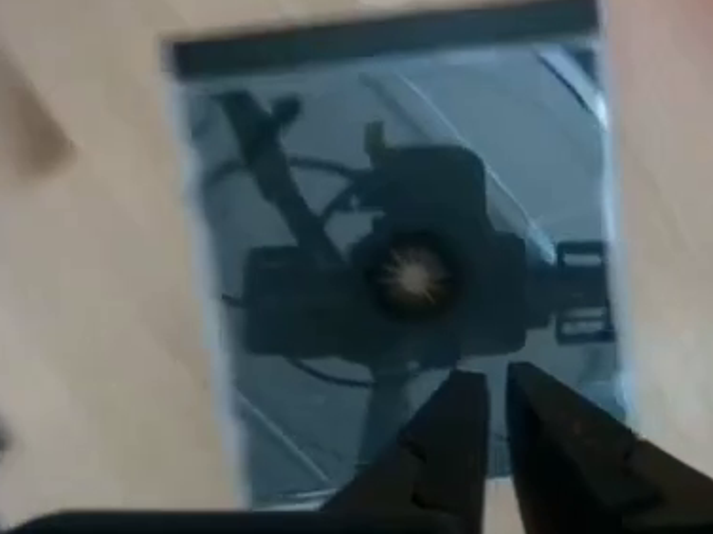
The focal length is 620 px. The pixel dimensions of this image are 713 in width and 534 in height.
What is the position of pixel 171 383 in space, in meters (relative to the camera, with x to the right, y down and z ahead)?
(-0.058, 0.037, 0.203)

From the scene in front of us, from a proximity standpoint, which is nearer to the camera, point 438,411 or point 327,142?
point 438,411

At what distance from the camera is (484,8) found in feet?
0.606

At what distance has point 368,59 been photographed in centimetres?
18.9

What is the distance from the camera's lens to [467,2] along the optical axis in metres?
0.185

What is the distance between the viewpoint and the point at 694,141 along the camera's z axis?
7.22 inches

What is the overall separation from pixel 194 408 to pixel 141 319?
1.28 inches

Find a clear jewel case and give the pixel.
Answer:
(404, 247)

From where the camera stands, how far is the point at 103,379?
0.205 metres

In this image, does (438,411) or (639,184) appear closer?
(438,411)

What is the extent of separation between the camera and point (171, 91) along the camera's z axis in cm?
19.4

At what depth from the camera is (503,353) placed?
7.63 inches

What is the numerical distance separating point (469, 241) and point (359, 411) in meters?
0.065

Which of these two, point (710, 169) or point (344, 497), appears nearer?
point (344, 497)

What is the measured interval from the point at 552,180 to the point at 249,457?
0.431 feet

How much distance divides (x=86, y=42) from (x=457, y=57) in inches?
4.36

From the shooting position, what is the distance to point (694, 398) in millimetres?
191

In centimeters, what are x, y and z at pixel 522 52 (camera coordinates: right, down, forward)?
(5.1, -6.6, 18.5)
